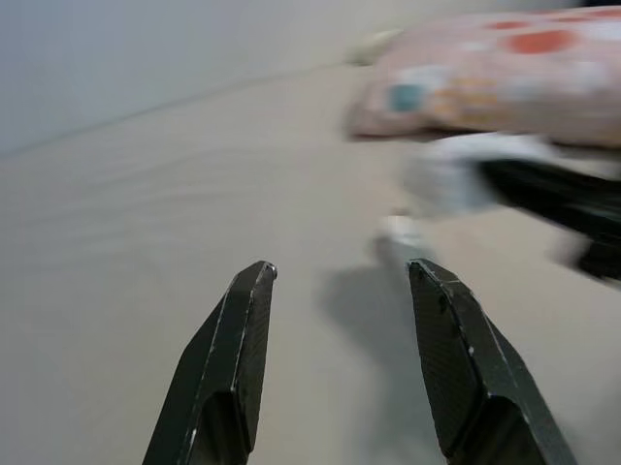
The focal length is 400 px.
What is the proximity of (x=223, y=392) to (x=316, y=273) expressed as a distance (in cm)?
33.9

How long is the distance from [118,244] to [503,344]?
1.608 ft

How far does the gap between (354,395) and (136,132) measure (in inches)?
26.86

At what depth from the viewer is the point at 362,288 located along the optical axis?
15.11 inches

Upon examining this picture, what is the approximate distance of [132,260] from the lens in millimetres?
456

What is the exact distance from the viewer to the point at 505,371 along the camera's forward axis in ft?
0.226

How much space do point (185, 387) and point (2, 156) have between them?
91.7 cm

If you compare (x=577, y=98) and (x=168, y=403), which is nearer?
(x=168, y=403)

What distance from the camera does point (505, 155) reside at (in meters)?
0.242

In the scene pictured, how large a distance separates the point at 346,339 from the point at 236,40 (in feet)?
2.461

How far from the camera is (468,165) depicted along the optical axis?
25.4 centimetres

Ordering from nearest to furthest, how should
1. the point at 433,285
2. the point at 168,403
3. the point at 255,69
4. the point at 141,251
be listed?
1. the point at 168,403
2. the point at 433,285
3. the point at 141,251
4. the point at 255,69

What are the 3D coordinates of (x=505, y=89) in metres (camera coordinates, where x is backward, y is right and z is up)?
(-0.511, 0.250, 0.187)

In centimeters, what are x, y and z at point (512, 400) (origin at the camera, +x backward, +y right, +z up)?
(-6.5, 3.3, -2.8)

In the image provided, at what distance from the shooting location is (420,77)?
544 mm

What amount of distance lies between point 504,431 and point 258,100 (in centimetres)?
82.3

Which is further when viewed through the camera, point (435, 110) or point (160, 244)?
point (435, 110)

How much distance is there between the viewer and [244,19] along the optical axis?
84.2cm

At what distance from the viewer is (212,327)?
7.8 centimetres

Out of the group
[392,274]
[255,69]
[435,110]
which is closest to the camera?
[392,274]

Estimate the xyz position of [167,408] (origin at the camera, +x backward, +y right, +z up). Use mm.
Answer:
(-65, -24, -29)

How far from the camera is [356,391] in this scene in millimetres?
311

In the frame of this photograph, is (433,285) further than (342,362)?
No
